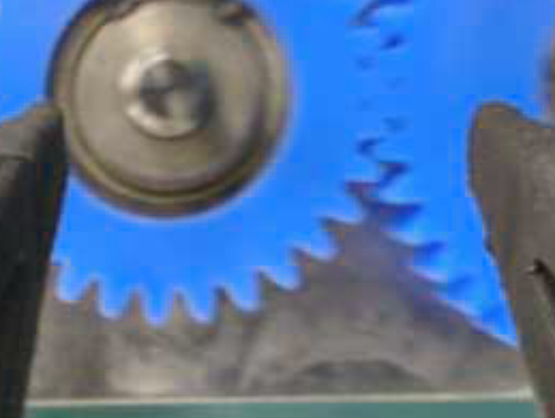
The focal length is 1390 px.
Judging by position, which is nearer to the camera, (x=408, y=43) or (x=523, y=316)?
(x=523, y=316)

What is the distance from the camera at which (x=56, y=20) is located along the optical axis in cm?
19.2

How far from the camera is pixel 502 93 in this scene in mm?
197

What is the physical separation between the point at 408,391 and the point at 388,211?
30 millimetres

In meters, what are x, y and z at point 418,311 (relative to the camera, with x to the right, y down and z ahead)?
(0.024, 0.017, 0.239)

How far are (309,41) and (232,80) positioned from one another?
0.040 ft

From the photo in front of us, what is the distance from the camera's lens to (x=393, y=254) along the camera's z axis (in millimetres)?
238

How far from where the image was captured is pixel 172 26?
193mm

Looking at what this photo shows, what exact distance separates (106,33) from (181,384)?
69mm

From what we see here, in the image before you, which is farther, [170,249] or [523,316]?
[170,249]

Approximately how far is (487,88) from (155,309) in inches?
2.20

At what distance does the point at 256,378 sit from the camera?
0.24m

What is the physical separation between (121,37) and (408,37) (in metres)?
0.04

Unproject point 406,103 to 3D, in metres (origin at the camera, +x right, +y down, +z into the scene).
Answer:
(0.018, -0.015, 0.196)

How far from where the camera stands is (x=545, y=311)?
0.444 feet

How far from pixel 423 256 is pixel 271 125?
0.03 m

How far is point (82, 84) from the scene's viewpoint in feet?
0.64

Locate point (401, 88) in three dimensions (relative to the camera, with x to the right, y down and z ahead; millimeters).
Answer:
(17, -17, 196)

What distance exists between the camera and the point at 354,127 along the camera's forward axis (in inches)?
7.71

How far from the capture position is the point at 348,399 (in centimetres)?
26.3
